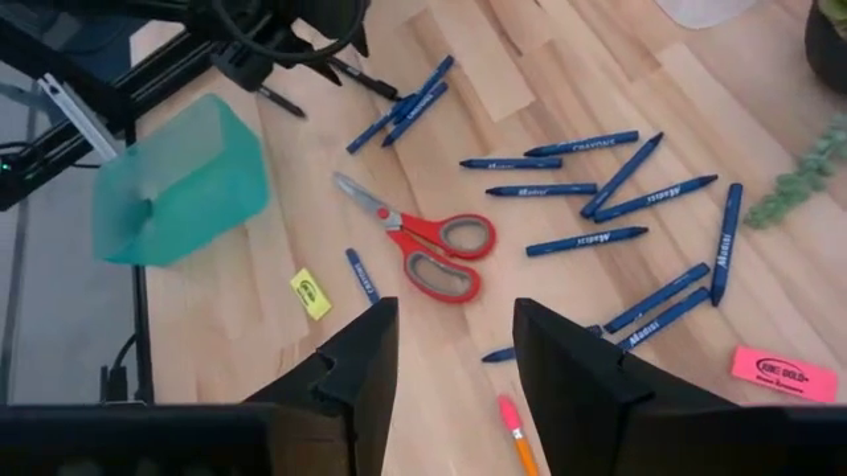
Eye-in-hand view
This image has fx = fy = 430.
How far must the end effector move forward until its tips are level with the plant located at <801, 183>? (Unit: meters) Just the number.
0.180
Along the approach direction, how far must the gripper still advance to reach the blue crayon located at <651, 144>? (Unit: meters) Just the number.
0.234
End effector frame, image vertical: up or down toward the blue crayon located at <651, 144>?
up
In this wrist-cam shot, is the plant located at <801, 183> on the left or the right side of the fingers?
right
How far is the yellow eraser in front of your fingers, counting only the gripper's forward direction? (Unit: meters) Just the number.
0.254
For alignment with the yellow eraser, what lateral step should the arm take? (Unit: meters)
left by 0.108
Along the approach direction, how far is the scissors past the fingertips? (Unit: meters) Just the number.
0.227
